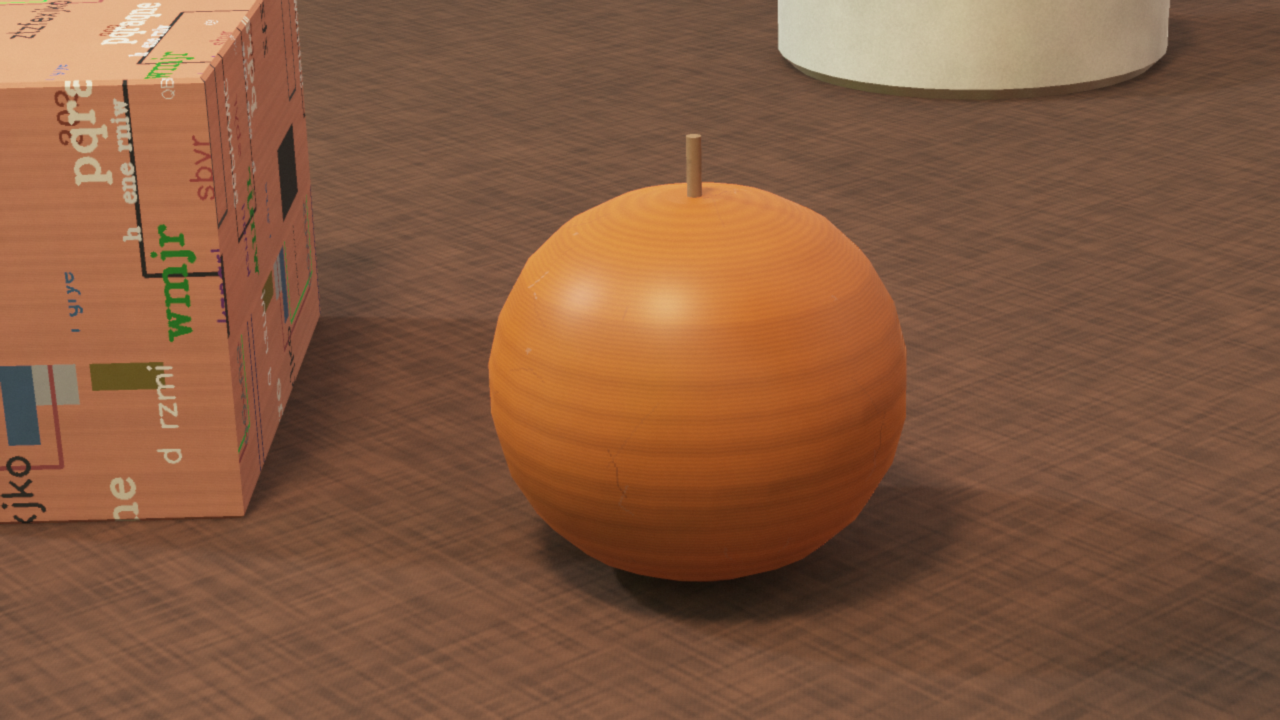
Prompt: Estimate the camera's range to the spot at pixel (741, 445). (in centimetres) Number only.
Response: 36.9

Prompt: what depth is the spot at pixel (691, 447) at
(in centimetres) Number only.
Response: 36.9

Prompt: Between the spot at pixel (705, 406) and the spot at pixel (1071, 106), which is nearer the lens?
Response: spot at pixel (705, 406)

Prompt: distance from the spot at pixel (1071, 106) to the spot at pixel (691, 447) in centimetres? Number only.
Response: 36.3

